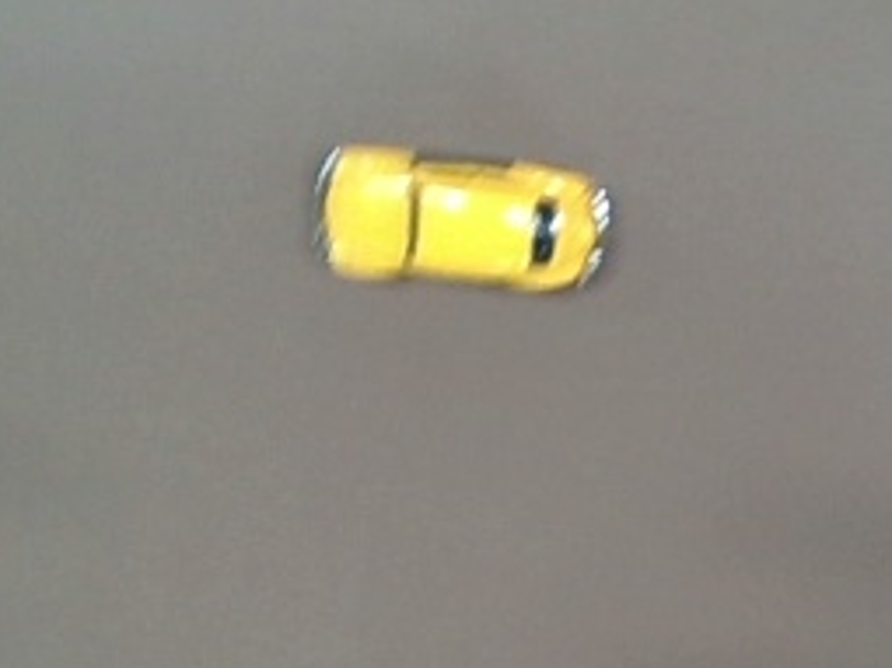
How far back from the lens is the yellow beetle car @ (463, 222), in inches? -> Estimated at 19.9 in.
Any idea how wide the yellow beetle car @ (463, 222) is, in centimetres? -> Around 4.5 cm, I'd say.
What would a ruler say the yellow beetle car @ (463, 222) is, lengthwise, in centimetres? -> around 11.0 cm
